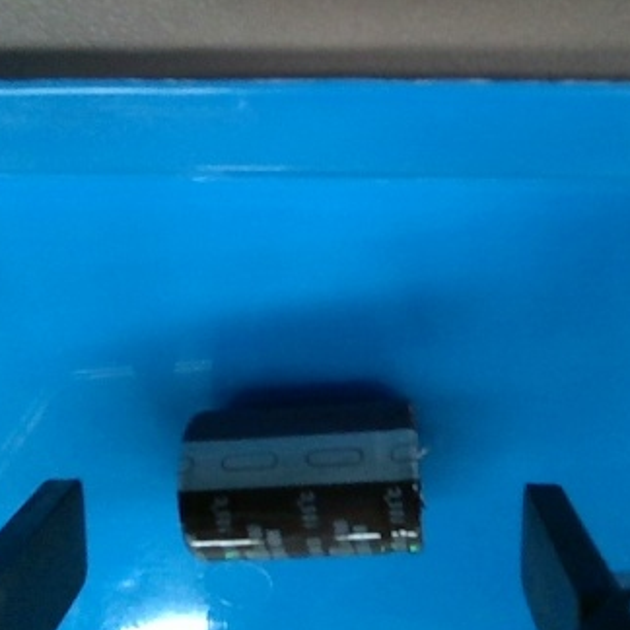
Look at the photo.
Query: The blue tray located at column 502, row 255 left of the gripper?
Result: Nope.
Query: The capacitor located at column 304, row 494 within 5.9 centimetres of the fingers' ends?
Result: Yep.
